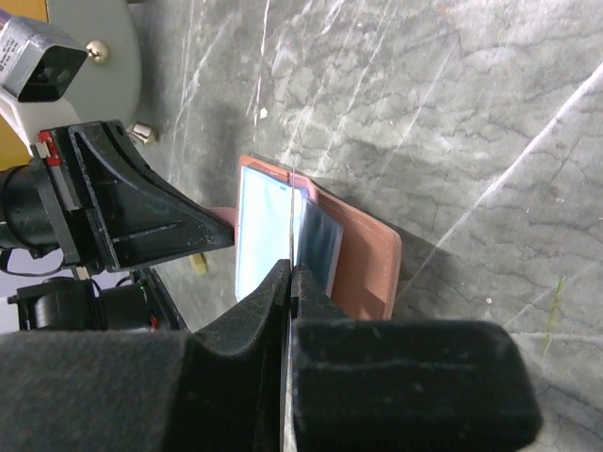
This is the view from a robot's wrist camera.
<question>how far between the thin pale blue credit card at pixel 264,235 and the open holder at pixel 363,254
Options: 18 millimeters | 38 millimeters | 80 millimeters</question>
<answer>80 millimeters</answer>
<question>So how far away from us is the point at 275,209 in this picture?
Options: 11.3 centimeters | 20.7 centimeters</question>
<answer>20.7 centimeters</answer>
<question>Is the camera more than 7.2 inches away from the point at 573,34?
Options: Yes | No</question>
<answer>No</answer>
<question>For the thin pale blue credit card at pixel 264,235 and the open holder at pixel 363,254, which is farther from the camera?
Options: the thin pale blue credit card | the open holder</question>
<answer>the thin pale blue credit card</answer>
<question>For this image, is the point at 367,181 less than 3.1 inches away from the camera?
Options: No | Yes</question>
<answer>No</answer>
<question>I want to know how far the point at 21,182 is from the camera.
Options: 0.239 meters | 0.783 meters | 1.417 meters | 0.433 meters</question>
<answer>0.239 meters</answer>
